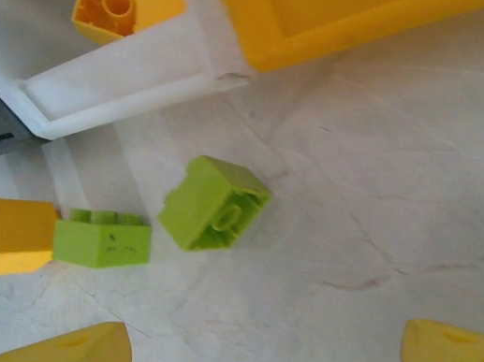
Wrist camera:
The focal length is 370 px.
Q: Quick one: depth of the white container seen at (64,83)? (in m)
A: 0.15 m
Q: The white container seen at (64,83) is the target. How far do I shift sideways and vertically to align? (in m)
A: Left: 0.08 m / up: 0.05 m
Q: Shift the hand to face the lime green lego seen at (220,195): how much over and up or down? (in m)
A: Left: 0.02 m / up: 0.02 m
